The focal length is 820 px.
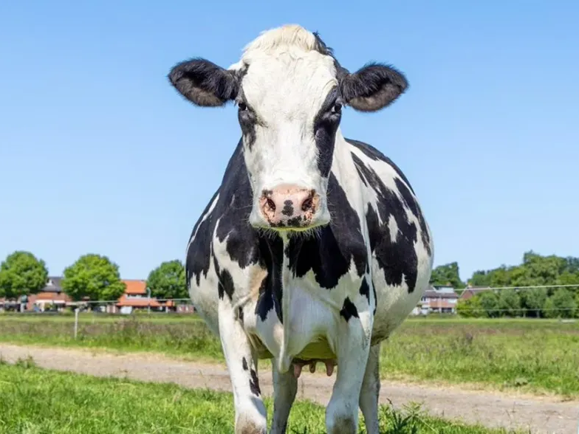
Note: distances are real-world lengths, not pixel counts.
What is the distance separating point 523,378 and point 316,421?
633cm

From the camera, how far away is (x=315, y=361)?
534 centimetres

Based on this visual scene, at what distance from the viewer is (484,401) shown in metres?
11.3

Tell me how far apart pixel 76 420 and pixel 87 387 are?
3.43 meters

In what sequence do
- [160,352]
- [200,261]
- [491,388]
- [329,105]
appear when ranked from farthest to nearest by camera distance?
1. [160,352]
2. [491,388]
3. [200,261]
4. [329,105]

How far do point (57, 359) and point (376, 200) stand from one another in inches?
572

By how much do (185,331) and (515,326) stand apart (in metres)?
21.3

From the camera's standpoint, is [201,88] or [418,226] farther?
[418,226]

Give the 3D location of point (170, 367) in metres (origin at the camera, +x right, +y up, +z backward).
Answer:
(-2.39, -3.01, -16.55)

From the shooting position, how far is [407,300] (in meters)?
5.87

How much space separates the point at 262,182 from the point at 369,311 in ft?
3.98

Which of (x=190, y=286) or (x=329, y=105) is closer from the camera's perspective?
(x=329, y=105)

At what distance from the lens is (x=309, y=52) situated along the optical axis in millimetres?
4452

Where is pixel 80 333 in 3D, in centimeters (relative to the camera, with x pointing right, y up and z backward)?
(-631, -353, -2501)

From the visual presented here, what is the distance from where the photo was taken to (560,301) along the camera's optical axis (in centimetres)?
4471

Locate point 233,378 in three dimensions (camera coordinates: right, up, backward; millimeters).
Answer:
(-321, -919, -4687)

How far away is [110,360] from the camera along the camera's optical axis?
1825 cm

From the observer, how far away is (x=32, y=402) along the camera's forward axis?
315 inches

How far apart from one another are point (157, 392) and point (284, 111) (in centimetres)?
717

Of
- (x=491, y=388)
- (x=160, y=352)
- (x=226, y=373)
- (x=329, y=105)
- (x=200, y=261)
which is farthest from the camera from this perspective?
(x=160, y=352)

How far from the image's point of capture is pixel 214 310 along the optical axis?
17.4 ft

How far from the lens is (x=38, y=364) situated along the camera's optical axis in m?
16.8

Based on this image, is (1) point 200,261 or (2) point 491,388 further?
(2) point 491,388
